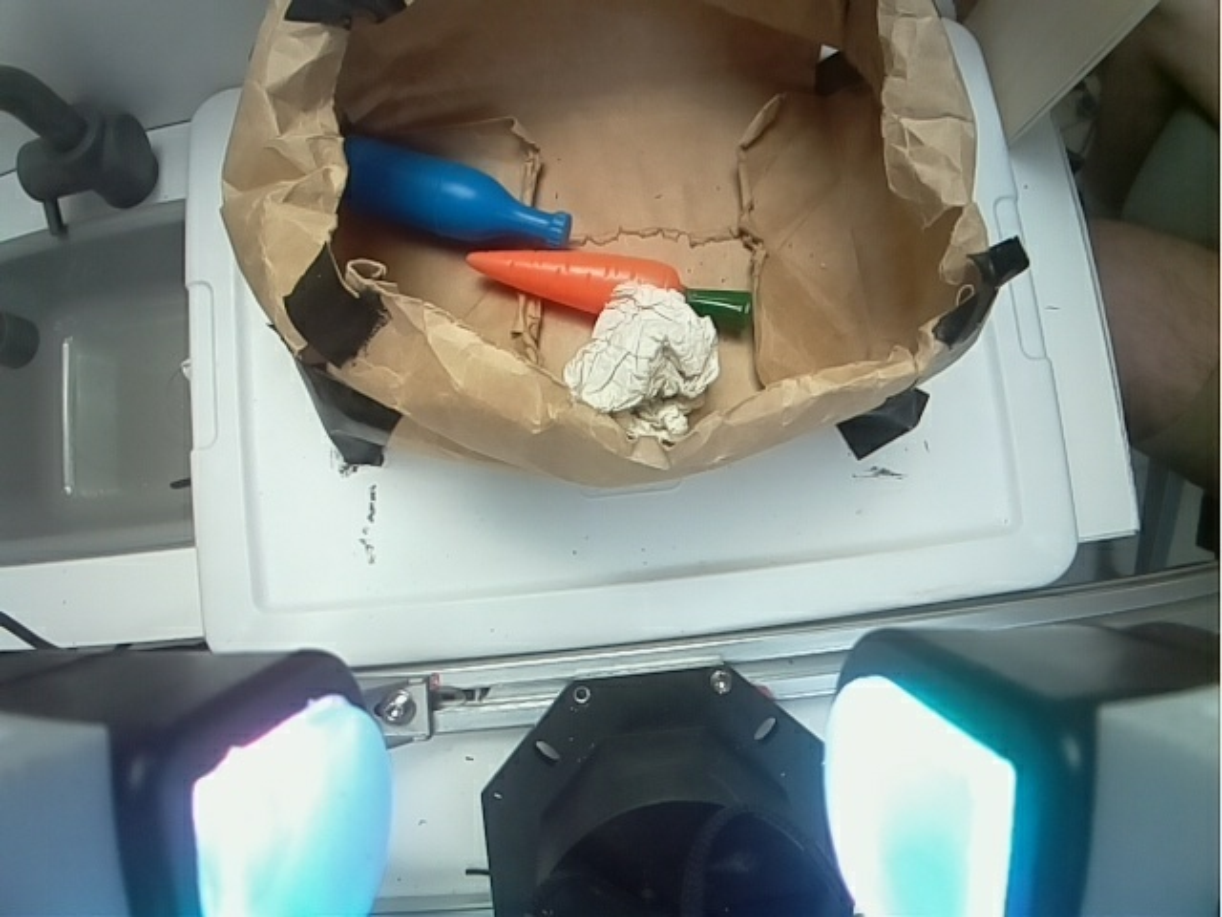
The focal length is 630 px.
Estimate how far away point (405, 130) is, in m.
0.300
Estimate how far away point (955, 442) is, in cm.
28.9
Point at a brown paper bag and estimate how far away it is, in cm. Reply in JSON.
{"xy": [673, 123], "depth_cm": 30.5}
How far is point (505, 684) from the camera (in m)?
0.284
